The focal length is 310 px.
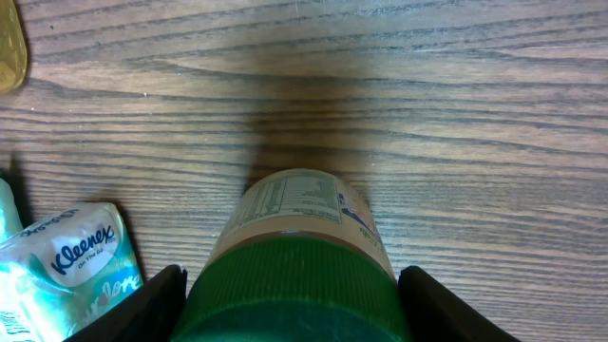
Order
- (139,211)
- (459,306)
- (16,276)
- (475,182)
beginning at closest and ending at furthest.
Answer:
(459,306)
(16,276)
(475,182)
(139,211)

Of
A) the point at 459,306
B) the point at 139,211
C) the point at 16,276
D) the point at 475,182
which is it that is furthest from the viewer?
the point at 139,211

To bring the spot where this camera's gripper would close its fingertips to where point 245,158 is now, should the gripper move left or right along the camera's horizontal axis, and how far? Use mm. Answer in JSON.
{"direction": "left", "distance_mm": 26}

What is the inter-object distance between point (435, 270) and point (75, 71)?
195mm

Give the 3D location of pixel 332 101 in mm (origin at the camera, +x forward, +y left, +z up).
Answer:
(132, -14, 29)

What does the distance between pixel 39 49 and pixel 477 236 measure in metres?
0.219

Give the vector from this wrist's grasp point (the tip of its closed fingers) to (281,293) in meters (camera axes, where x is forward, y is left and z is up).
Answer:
(-0.032, 0.004, 0.010)

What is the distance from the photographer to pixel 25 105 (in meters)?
0.145

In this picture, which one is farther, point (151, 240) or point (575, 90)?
point (151, 240)

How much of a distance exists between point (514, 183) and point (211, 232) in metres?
0.146

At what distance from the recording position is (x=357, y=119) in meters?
0.134

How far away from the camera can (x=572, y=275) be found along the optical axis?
0.149 metres

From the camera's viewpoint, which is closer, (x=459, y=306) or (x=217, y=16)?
(x=459, y=306)

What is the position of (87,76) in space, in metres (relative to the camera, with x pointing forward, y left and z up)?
(0.138, 0.096, 0.042)

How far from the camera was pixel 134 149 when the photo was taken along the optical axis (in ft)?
0.485

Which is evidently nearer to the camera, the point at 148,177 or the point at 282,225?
the point at 282,225

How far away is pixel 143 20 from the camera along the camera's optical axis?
0.128 m

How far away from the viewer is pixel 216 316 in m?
0.063

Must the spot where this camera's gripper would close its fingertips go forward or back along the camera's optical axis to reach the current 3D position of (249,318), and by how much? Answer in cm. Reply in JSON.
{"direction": "back", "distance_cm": 3.4}

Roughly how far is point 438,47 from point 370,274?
0.311ft

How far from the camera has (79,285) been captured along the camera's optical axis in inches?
5.17

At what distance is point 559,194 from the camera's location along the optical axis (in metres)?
0.136

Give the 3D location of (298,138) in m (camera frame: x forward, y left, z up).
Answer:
(0.139, 0.001, 0.014)

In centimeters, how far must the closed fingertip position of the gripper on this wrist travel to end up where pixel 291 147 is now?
6.4

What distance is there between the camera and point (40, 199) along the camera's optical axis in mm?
162

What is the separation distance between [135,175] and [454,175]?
0.152 metres

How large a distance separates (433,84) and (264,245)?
9.7 cm
